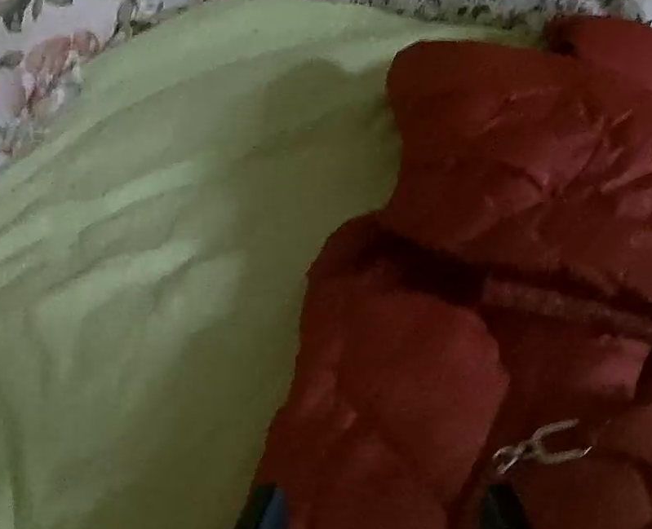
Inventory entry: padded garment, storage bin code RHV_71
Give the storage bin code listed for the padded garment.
The storage bin code is RHV_71.
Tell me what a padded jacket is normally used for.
Keeping the wearer warm
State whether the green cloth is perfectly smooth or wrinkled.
The green cloth is wrinkled.
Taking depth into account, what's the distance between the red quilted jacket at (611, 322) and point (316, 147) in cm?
21.6 cm
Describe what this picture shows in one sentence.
A red, padded garment that looks like a quilted jacket lies on a light green cloth, with a floral fabric behind it and a small metallic item on top of the red material.
